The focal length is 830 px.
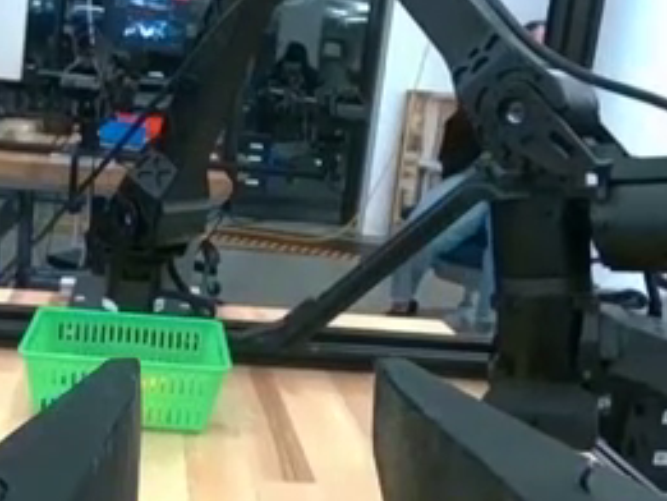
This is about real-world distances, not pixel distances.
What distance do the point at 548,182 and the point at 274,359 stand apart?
0.34 m

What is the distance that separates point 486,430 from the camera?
0.283 ft

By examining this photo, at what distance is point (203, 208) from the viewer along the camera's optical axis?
0.72 m

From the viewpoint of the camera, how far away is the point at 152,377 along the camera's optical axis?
22.91 inches

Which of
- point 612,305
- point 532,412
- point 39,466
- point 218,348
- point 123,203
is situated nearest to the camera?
point 39,466

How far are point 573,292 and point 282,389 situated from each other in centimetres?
28.0

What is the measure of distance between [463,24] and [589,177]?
0.12 metres

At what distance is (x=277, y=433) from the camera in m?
0.63

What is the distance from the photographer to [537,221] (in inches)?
20.63

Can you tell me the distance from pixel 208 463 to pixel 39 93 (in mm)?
1975

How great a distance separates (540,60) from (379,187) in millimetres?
3505

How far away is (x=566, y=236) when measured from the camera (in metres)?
0.53

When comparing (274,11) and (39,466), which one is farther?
(274,11)

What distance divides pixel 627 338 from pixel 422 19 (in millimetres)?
236

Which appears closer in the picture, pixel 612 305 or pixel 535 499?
pixel 535 499

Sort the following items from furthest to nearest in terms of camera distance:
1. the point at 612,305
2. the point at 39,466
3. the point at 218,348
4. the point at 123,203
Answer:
the point at 123,203 > the point at 218,348 > the point at 612,305 > the point at 39,466

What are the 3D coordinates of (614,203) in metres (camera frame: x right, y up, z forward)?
(0.156, 0.027, 0.505)

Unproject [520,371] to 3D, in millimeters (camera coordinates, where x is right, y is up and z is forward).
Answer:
(113, -76, 546)

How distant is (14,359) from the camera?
26.93 inches

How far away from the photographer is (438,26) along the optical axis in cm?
54.8

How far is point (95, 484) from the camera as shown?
72 mm

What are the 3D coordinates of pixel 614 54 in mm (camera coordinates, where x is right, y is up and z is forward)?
(1309, 931, 4217)

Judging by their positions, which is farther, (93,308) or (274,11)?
(93,308)
